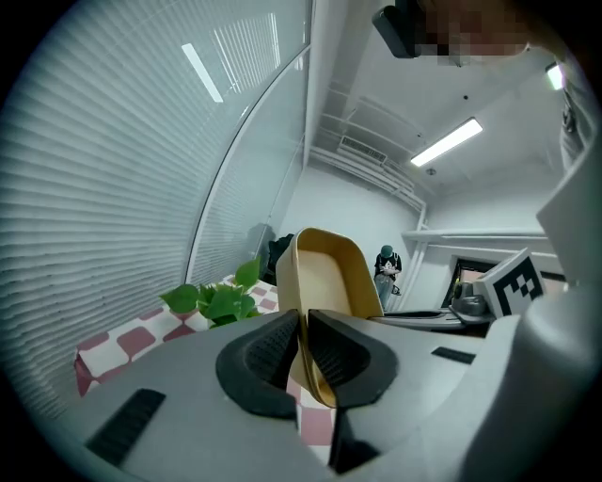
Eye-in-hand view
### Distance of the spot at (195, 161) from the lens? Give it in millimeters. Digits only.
379

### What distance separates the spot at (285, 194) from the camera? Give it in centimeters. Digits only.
200.1

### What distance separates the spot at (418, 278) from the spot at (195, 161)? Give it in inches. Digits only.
146.1

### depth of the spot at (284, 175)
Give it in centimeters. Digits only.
152.4

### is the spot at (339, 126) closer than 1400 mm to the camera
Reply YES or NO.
NO

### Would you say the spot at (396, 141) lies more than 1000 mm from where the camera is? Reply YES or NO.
YES

